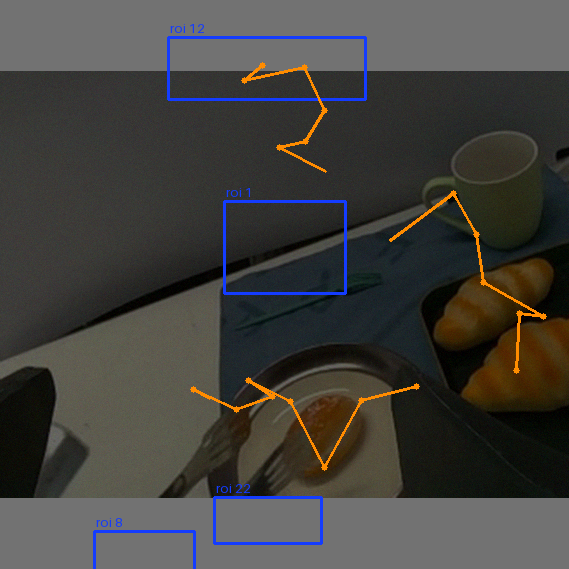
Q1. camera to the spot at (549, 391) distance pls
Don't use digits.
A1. fifty-six centimetres

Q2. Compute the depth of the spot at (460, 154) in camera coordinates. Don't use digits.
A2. seventy centimetres

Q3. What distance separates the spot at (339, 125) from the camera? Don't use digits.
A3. seventy-seven centimetres

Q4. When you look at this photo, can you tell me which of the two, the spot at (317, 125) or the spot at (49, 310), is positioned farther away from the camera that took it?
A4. the spot at (49, 310)

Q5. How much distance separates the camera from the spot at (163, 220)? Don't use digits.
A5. eighty-four centimetres

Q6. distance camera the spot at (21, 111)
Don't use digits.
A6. seventy-two centimetres

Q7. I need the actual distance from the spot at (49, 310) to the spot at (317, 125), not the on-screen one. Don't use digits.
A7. forty-five centimetres

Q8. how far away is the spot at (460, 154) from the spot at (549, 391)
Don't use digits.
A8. twenty-six centimetres

